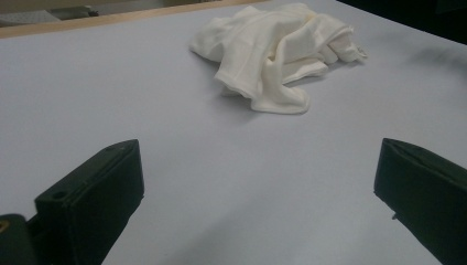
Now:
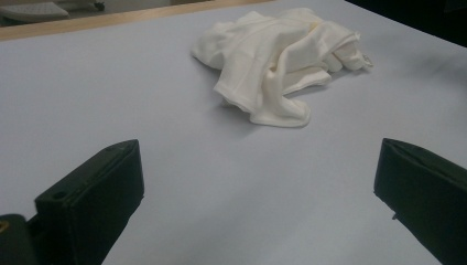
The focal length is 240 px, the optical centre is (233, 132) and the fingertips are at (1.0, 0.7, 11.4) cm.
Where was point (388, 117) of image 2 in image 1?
[384, 106]
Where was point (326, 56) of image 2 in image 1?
[322, 48]
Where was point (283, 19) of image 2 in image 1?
[279, 11]
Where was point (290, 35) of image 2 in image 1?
[287, 25]
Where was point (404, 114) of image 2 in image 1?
[400, 103]
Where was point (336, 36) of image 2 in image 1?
[331, 28]
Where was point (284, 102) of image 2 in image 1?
[284, 89]
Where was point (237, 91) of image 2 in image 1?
[238, 77]
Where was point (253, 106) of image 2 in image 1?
[254, 92]
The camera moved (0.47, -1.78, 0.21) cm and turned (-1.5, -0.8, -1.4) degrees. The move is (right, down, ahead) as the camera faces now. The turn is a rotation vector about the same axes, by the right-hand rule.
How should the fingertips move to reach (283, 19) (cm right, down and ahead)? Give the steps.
Same point in image 1: (279, 11)
Lens distortion: small
Corrected for the turn = (279, 11) rotated by (1.5, 0.8, 1.4) degrees = (286, 4)
Disparity in y = 4 - 19 = -15 px
Pixels from centre = 4 - 132 = -128 px
Depth = (focal length * move down - pixels from centre * move ahead) / disparity = (240 * (-1.78) - (-128) * 0.21) / (-15) = (-427.2 - (-26.88)) / (-15) = -400.32 / (-15) = 26.7 cm
Right of the camera = (x - centre x) * depth / focal length = (283 - 233) * 26.7 / 240 = 5.6 cm
Down from the camera = (y - centre y) * depth / focal length = (19 - 132) * 26.7 / 240 = -12.6 cm
From the fingertips = (right, down, depth) - fingertips = (5.6, -12.6, 26.7) - (1.0, 0.7, 11.4) = (4.6, -13.3, 15.3) cm
Between the fingers? no
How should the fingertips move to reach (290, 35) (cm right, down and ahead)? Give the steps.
Same point in image 1: (287, 25)
Lens distortion: small
Corrected for the turn = (287, 25) rotated by (1.5, 0.8, 1.4) degrees = (294, 18)
Disparity in y = 18 - 35 = -17 px
Pixels from centre = 18 - 132 = -114 px
Depth = (focal length * move down - pixels from centre * move ahead) / disparity = (240 * (-1.78) - (-114) * 0.21) / (-17) = (-427.2 - (-23.94)) / (-17) = -403.26 / (-17) = 23.7 cm
Right of the camera = (x - centre x) * depth / focal length = (290 - 233) * 23.7 / 240 = 5.6 cm
Down from the camera = (y - centre y) * depth / focal length = (35 - 132) * 23.7 / 240 = -9.6 cm
From the fingertips = (right, down, depth) - fingertips = (5.6, -9.6, 23.7) - (1.0, 0.7, 11.4) = (4.6, -10.3, 12.3) cm
Between the fingers? no
